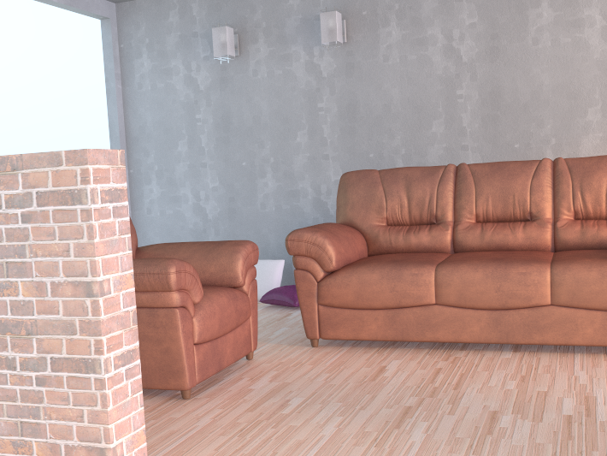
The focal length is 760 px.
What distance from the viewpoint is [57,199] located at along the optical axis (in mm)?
2323

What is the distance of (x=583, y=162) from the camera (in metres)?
4.37

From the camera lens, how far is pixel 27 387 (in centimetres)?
243

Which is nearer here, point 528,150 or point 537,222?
point 537,222

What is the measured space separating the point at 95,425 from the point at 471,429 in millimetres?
1314

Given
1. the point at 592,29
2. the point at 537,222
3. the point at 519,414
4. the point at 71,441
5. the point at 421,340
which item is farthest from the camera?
the point at 592,29

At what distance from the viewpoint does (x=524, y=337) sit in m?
3.75

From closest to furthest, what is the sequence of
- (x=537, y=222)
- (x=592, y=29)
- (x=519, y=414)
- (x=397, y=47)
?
(x=519, y=414), (x=537, y=222), (x=592, y=29), (x=397, y=47)

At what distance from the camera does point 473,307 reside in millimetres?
3818

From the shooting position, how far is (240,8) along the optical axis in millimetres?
5985

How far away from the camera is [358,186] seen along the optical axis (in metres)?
4.75

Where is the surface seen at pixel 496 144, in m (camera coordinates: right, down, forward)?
(1.37, -0.59, 5.41)

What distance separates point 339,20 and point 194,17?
1264 millimetres

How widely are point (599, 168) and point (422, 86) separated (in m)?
1.64

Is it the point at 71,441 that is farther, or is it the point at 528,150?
the point at 528,150

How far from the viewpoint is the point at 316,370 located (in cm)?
365

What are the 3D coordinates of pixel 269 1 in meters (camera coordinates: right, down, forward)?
(-0.26, -1.75, 5.90)

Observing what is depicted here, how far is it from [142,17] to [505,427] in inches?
189

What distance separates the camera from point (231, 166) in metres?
6.12

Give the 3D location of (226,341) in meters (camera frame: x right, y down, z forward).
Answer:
(-0.37, 0.54, 3.60)

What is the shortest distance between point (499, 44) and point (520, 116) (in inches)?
20.5

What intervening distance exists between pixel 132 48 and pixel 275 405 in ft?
13.5
